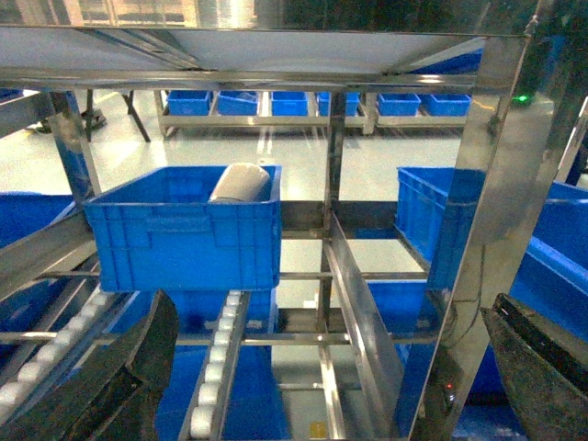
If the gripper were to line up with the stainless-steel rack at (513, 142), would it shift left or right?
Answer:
Right, no doubt.
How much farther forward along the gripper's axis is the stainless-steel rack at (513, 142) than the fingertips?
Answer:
That'd be 0.105m.
